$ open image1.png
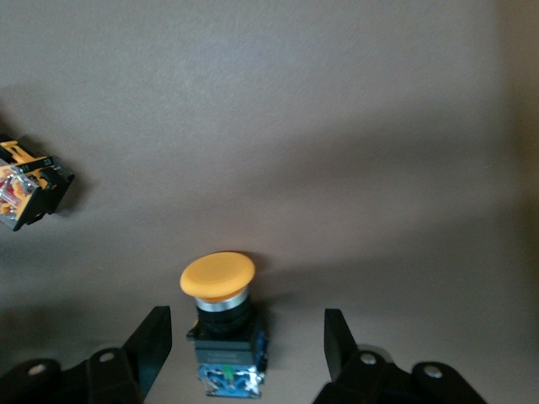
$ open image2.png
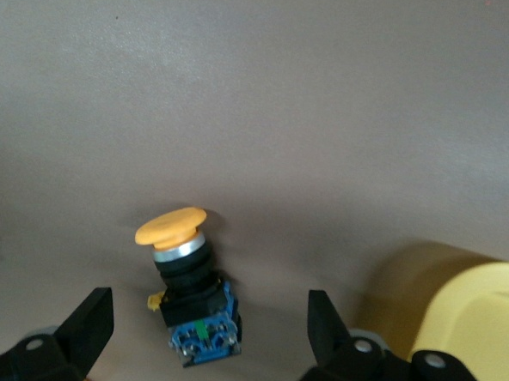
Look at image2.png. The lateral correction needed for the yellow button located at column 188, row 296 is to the left.
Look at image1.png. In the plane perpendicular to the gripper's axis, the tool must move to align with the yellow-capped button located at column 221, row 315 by 14 millimetres to the left and 5 millimetres up.
